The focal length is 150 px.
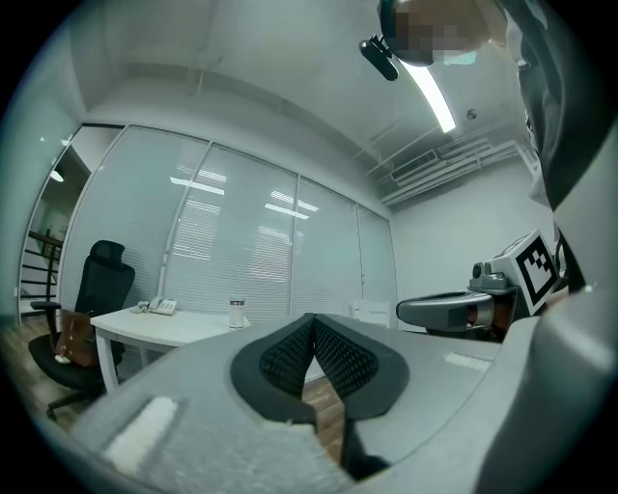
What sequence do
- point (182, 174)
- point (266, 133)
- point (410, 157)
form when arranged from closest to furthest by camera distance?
point (182, 174)
point (266, 133)
point (410, 157)

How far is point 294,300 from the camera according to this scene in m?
1.402

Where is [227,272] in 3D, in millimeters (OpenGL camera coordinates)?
(-707, -229, -1127)

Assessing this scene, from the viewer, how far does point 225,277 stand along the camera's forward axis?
3.645 ft

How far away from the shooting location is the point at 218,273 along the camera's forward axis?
3.564 ft

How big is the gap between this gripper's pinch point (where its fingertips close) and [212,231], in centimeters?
133.7

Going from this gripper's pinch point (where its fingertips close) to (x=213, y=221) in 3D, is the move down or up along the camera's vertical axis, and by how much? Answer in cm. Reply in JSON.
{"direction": "up", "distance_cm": 26.8}

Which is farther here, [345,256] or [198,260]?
[345,256]

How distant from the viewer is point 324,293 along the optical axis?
1621 millimetres

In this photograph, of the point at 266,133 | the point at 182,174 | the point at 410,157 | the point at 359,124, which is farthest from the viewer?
the point at 410,157

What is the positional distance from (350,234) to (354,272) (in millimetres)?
544

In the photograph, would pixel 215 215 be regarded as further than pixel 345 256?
No

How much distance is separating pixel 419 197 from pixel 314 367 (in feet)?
11.352

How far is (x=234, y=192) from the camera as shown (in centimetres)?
128.5

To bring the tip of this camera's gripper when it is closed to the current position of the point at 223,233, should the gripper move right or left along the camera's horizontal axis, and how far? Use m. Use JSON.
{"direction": "left", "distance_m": 0.777}

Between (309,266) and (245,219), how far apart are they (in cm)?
82.1

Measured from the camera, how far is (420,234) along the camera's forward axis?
7.896ft

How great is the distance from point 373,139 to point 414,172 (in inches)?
37.09

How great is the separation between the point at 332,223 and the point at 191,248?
159.7cm

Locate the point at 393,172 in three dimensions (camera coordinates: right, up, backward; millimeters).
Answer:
(1526, 1361, -2313)

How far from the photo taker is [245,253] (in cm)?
124.8

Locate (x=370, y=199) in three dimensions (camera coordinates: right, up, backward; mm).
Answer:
(1131, 886, -2588)

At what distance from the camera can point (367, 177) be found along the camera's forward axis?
9.003 ft

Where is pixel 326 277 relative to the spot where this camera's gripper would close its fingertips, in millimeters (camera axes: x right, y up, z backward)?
(181, -321, -1574)

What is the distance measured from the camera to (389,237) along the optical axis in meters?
2.728

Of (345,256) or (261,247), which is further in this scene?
(345,256)

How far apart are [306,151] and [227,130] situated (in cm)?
110.6
